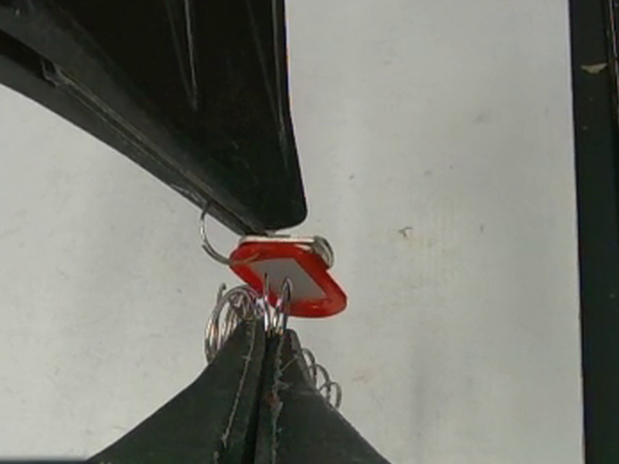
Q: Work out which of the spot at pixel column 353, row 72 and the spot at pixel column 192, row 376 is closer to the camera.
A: spot at pixel column 192, row 376
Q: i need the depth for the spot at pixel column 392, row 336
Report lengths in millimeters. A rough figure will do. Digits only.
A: 430
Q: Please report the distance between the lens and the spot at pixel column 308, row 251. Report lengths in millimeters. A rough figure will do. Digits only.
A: 172
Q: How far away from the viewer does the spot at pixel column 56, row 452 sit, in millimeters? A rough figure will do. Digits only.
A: 468
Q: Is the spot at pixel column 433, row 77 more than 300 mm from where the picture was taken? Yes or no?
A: yes
